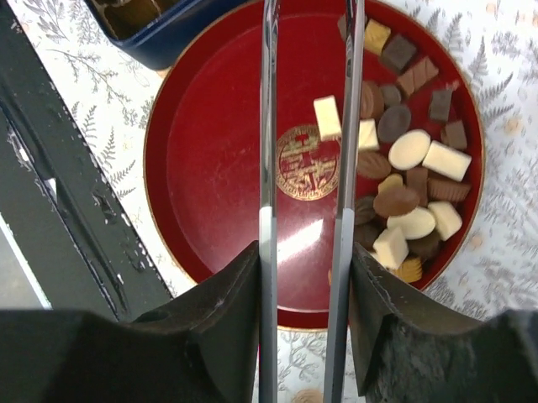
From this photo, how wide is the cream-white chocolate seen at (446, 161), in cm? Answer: 2.4 cm.
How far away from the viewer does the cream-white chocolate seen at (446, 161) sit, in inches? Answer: 12.2 in.
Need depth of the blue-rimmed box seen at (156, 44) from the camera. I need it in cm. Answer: 31.6 cm.
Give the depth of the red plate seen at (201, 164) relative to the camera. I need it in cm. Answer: 35.4 cm.
